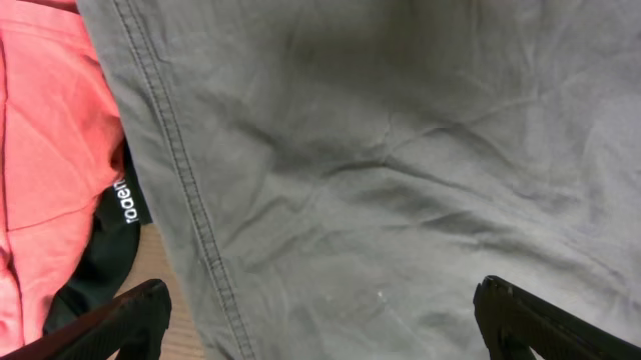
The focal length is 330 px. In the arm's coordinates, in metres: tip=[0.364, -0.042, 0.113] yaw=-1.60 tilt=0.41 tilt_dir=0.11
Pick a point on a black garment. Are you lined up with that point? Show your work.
Black garment: at (90, 289)
Spot straight below the gripper: (332, 222)
Offset right in the picture ≈ -0.163 m
Offset up in the picture ≈ -0.047 m
Picture right, in the arm's axes = (cos(yaw), sin(yaw)) = (cos(-1.60), sin(-1.60)) = (-0.029, -1.000)
Picture up, in the arm's axes = (-sin(yaw), cos(yaw)) = (1.000, -0.029)
Move = offset right * picture right + offset up * picture up = -0.163 * (-0.029, -1.000) + (-0.047) * (1.000, -0.029) = (-0.042, 0.164) m
Goal = tip + move = (0.364, -0.042) + (-0.042, 0.164) = (0.322, 0.122) m
Distance to move = sqrt((-0.042)^2 + 0.164^2) = 0.169 m
Lined up (within 0.02 m)? 0.169 >= 0.02, so no
